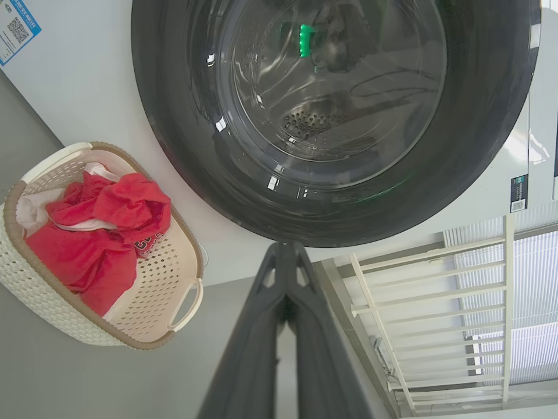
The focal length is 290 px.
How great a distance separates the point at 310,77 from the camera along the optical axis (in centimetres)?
42.1

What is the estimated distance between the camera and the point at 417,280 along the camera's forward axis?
1.748 m

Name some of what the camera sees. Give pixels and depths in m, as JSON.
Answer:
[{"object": "white railing", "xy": [436, 325], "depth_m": 1.890}]

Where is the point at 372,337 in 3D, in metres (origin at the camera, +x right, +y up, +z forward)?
(0.694, -0.945, 1.994)

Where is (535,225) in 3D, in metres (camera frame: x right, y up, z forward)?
(1.323, -0.081, 1.368)

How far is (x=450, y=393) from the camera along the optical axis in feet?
7.342

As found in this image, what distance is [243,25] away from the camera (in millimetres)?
394

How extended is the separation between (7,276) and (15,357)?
0.127 m

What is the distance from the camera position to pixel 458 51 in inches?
13.09

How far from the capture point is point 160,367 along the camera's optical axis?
0.572m

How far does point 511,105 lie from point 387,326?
6.354ft

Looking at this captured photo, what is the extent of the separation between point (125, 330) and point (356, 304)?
1698 mm

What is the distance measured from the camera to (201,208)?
536mm

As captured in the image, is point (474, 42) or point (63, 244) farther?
point (63, 244)

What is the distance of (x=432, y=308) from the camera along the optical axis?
1.821m

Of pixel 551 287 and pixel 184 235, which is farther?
pixel 551 287

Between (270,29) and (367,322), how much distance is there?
77.25 inches

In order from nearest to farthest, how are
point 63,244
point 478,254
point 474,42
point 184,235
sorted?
1. point 474,42
2. point 63,244
3. point 184,235
4. point 478,254
